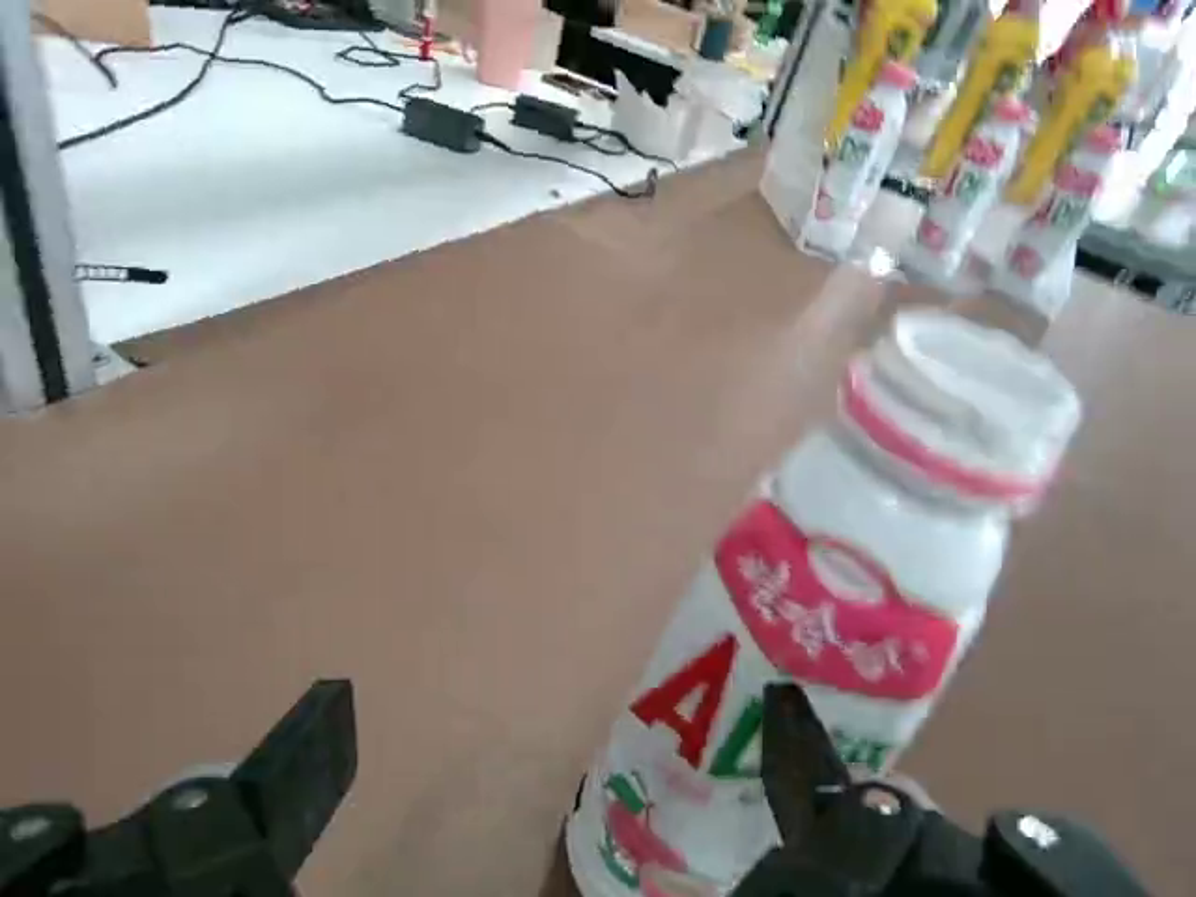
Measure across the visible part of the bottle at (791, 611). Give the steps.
Physical size ≈ 5.5 cm
Edges: (707, 561), (936, 699)
Apparent size = √((936 − 707)² + (699 − 561)²) = 267 px
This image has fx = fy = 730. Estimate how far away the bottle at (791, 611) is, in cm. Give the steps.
Distance from the camera = focal length × physical size / apparent size = 730 × 5.5 / 267 = 15.0 cm
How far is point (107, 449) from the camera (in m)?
0.320
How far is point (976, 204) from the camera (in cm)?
81.3
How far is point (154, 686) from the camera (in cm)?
24.4
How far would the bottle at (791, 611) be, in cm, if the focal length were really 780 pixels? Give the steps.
Distance from the camera = focal length × physical size / apparent size = 780 × 5.5 / 267 = 16.1 cm
